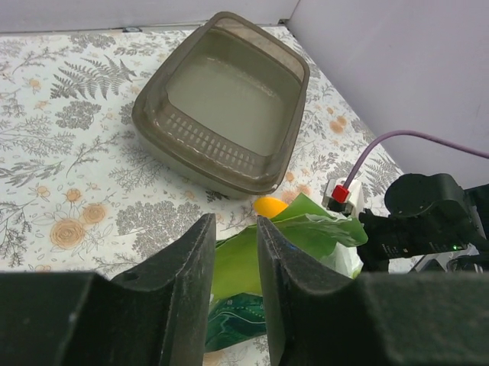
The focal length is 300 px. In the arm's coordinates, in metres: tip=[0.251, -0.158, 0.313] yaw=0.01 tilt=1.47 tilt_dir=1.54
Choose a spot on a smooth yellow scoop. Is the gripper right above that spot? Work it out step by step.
Smooth yellow scoop: pixel (269, 207)
Where the gripper would land: (144, 318)
Offset right in the image: about 0.155 m
Offset up in the image: about 0.164 m
Image right, in the arm's axes = (cos(yaw), sin(yaw)) = (cos(0.01), sin(0.01)) = (1.000, 0.010)
Image up, in the arm's axes = (-sin(yaw), cos(yaw)) = (-0.010, 1.000)
Move = offset right * image right + offset up * image up = 0.155 * (1.000, 0.010) + 0.164 * (-0.010, 1.000) = (0.153, 0.166) m
New position = tip + move = (0.251, -0.158) + (0.153, 0.166) = (0.404, 0.008) m
Length of the move = sqrt(0.153^2 + 0.166^2) = 0.226 m
Lined up (within 0.02 m)? 0.226 >= 0.02, so no
